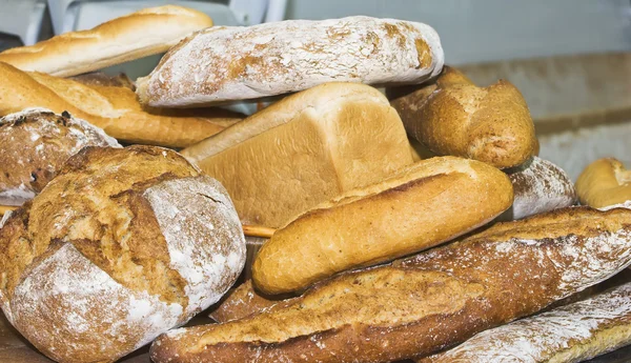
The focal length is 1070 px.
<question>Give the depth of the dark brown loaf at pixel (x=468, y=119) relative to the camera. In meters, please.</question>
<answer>~0.985 meters</answer>
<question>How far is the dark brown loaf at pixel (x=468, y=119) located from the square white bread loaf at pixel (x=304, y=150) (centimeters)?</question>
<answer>~15.4 centimeters</answer>
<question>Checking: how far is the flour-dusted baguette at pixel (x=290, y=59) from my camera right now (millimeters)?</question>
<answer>~947 millimeters</answer>
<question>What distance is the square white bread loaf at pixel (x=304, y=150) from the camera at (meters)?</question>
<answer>~0.989 meters</answer>
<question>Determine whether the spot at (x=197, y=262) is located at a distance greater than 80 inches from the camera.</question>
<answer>Nope</answer>
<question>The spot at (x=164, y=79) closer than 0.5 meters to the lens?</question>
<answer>Nope</answer>
